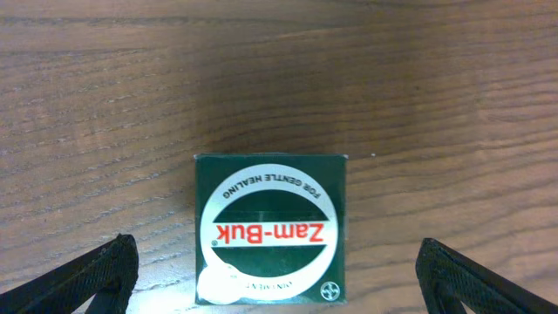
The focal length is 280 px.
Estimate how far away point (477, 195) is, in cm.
14.7
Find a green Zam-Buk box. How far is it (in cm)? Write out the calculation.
Location: (270, 195)
Edges: (195, 228), (343, 228)
Size in pixels = 343 − 195 = 148 px
Actual size ≈ 6.0 cm
Distance = focal length × actual size / size in pixels = 280 × 6.0 / 148 = 11.4 cm
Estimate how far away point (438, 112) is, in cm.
14.5
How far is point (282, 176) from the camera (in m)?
0.11
